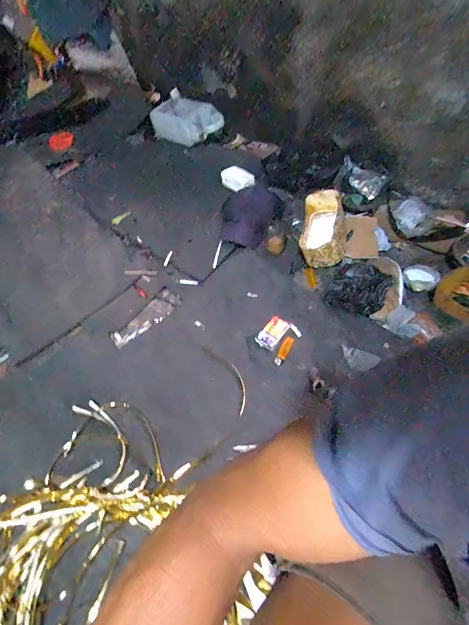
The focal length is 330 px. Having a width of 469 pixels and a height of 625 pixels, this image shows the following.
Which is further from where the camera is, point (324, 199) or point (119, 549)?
point (324, 199)

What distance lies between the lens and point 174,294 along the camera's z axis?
956 mm

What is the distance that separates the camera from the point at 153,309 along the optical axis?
0.933 metres

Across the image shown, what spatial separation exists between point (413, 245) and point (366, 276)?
0.659 feet

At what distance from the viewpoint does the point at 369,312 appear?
849 millimetres

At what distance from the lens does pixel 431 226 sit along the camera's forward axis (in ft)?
3.089

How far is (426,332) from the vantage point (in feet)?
2.464

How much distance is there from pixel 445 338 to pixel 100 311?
869mm

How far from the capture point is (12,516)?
0.622 metres

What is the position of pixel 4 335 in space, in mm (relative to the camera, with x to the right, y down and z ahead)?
(-622, 61, 894)

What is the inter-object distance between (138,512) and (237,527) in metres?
0.514

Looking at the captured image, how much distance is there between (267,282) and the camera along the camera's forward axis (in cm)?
96.5

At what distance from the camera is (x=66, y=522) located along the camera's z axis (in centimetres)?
62.8

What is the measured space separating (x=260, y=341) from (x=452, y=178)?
0.582m

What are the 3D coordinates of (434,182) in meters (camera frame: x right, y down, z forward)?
(0.473, -0.307, 0.783)

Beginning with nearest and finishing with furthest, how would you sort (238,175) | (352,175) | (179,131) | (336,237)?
(336,237) < (352,175) < (238,175) < (179,131)

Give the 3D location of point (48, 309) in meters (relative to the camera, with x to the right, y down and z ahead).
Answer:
(-0.530, -0.008, 0.944)

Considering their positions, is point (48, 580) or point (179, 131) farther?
point (179, 131)

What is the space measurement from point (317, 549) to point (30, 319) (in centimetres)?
95.4

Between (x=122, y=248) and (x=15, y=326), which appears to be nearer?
(x=15, y=326)

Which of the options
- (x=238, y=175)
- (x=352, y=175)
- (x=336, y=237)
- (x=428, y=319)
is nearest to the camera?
(x=428, y=319)

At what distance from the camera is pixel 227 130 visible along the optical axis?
114.6 centimetres

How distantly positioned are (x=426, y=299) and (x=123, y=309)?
2.671ft
